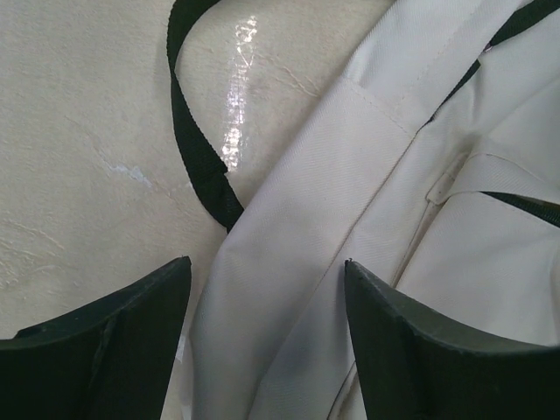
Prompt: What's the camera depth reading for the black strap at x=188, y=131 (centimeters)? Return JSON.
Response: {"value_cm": 17.4}

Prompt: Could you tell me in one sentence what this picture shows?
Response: Two dark gripper fingers reach in from the bottom edge toward a pale, stitched fabric item with black straps, lying on a light, slightly shiny surface.

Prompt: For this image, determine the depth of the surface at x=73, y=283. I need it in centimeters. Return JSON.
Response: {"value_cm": 17.1}

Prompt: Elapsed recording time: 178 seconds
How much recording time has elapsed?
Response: The elapsed recording time is 178 seconds.

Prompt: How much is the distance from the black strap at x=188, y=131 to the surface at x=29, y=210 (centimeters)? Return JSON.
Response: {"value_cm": 8.7}

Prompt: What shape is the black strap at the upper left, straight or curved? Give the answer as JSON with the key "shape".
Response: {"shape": "curved"}

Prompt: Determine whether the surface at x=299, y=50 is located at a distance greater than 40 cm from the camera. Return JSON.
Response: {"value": false}

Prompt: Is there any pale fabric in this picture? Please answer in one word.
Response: Yes

